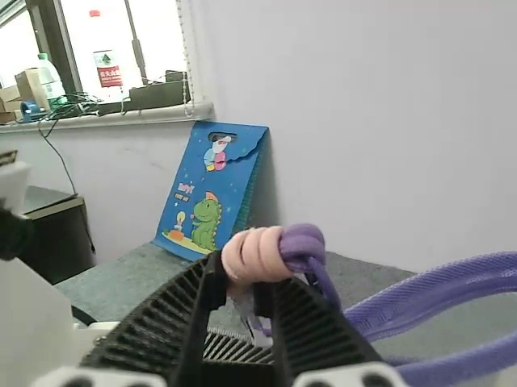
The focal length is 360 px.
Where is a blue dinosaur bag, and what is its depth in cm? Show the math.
Position in the image: (213, 189)
Opposite edges: (189, 260), (235, 124)
Span in pixels = sqrt((235 - 189)^2 + (260 - 124)^2) = 144 px
Actual span: about 26.2 cm
Depth = focal length * actual span / span in pixels = 360 * 26.2 / 144 = 65.5 cm
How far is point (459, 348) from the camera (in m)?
0.40
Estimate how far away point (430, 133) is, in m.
0.48
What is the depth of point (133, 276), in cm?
64.8
